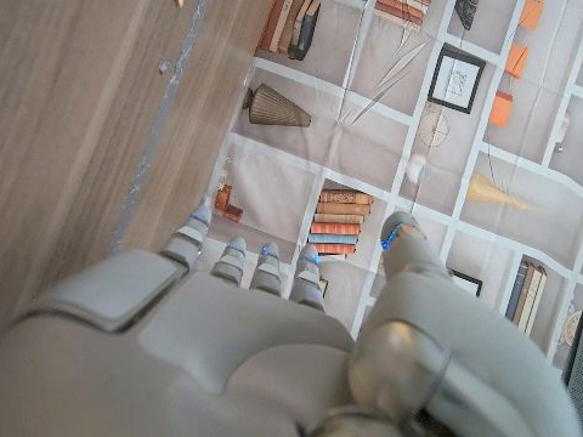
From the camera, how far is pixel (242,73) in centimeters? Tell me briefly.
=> Estimated at 49.1 cm.
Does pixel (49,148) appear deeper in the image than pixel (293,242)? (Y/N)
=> N
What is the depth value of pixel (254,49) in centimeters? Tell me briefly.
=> Maybe 52.7 cm.
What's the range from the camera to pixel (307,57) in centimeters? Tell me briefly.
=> Estimated at 54.2 cm.
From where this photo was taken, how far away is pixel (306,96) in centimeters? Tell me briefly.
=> About 53.9 cm from the camera.
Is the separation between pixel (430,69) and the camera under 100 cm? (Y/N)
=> Y
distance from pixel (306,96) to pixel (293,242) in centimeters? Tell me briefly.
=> My estimate is 26.6 cm.
